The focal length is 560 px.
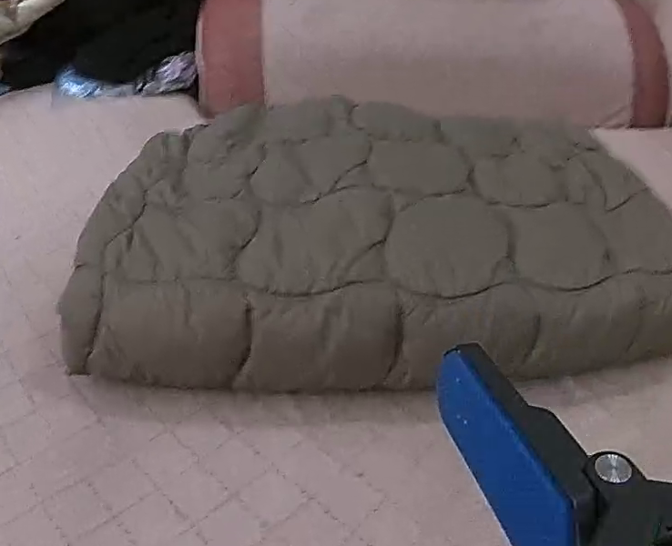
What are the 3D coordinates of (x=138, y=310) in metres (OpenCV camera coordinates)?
(-0.121, 0.025, 0.332)

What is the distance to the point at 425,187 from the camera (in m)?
0.422

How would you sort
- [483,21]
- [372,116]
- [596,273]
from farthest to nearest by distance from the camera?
[483,21], [372,116], [596,273]

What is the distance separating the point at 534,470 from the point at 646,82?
3.083 feet

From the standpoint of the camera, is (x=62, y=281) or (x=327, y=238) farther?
(x=62, y=281)

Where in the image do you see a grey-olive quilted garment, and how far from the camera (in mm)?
(381, 242), 370 mm

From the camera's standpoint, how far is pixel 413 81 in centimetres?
77.8

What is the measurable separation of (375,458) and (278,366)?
0.289 ft

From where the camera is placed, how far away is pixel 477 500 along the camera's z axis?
32.5 centimetres

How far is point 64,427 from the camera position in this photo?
33.5 cm

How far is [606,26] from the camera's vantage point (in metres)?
0.783

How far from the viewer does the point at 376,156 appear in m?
0.449

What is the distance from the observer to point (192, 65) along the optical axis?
2.656 feet

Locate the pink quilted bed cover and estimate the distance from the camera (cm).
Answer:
(45,451), 31.5 cm

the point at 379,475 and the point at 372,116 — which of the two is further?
the point at 372,116

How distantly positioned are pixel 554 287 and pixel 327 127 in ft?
0.809

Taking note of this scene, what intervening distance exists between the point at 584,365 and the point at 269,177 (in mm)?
283

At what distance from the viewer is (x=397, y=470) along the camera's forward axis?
34.1 cm

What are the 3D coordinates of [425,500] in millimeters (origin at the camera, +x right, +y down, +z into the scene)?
(61, 140, 324)
